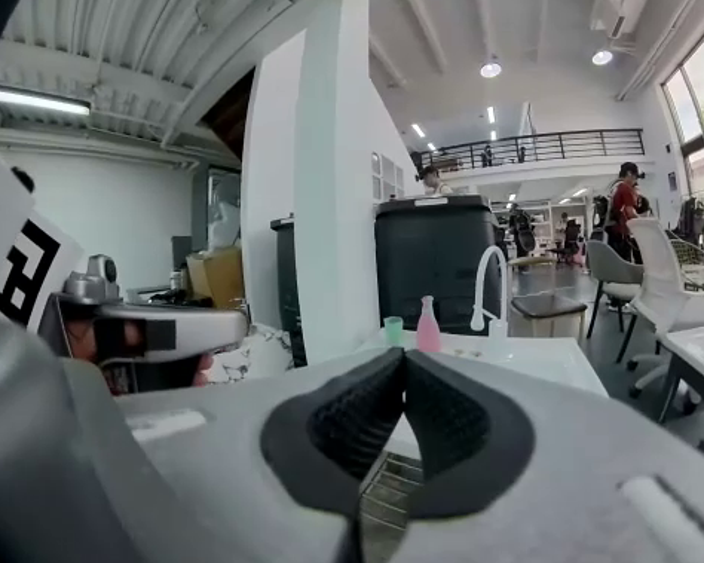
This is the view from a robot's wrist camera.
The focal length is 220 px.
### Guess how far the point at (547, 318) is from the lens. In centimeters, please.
93.9 centimeters

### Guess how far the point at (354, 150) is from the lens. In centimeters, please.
76.4 centimeters

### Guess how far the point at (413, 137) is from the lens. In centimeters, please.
559.0 centimeters

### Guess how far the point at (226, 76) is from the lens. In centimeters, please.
140.4 centimeters

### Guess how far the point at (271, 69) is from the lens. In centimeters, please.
129.1 centimeters

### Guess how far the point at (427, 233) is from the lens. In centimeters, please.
87.5 centimeters

